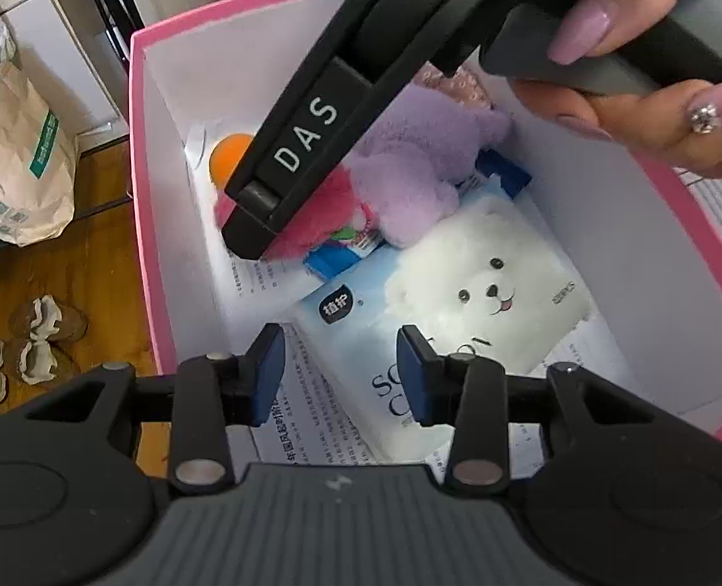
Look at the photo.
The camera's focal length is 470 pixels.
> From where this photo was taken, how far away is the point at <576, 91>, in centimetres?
Around 11.4 centimetres.
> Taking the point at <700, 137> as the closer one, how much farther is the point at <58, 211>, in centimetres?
Around 76.2 centimetres.
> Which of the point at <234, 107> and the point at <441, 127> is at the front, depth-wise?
The point at <441, 127>.
